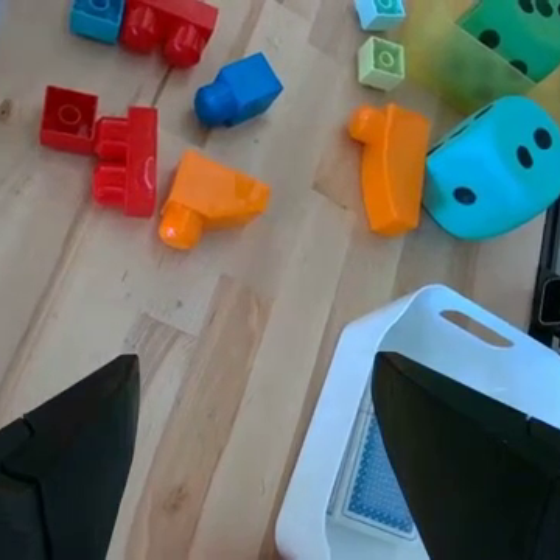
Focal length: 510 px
Along the approach vector, what's the offset from the TCP to the red block at <173, 24> (cm)?
29.2 centimeters
For alignment with the red block at <173, 24>, is a left correction of the hand required?
Yes
Is the teal die at <501, 157> less than 80 centimeters from where the fingers end?
Yes
Question for the scene: gripper goes 10 centimeters ahead in its facing direction — is the orange block at <218, 199> still beyond it?
Yes
What's the forward offset of the blue block at <243, 92> from the fingertips along the tool axis (cm)?
27.4 centimeters
How far is the red block at <173, 24> from the tool's pointing line, up or down, in the wrist camera image (cm)?
Up 10.7 centimeters
